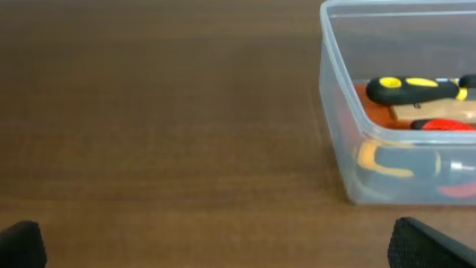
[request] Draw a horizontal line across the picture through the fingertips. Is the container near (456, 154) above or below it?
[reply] above
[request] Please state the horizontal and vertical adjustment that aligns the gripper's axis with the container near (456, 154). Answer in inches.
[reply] 6.6 right, 2.7 down
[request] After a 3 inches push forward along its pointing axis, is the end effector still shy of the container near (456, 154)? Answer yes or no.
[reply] yes
